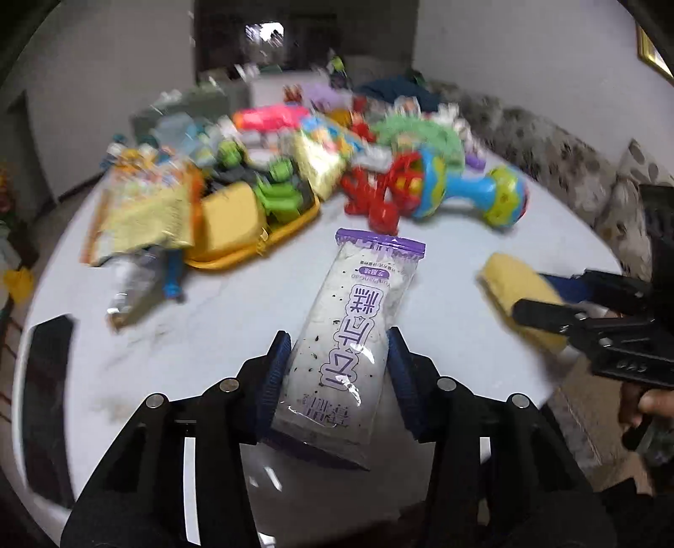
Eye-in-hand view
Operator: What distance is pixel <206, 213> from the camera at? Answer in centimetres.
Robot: 16.3
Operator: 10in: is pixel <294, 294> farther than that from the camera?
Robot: no
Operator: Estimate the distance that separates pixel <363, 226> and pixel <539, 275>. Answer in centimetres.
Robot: 15.0
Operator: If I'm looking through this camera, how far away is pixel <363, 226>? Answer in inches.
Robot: 8.7
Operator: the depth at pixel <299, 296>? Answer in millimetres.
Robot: 165
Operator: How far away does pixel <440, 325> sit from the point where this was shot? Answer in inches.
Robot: 6.1
